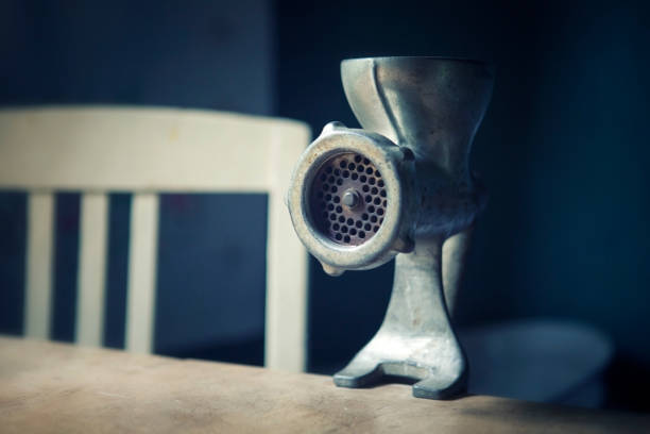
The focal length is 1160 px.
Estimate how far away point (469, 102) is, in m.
0.70
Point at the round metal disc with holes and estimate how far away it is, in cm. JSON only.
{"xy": [347, 199], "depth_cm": 65.1}
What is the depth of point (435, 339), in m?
0.70
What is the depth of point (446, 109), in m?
0.69
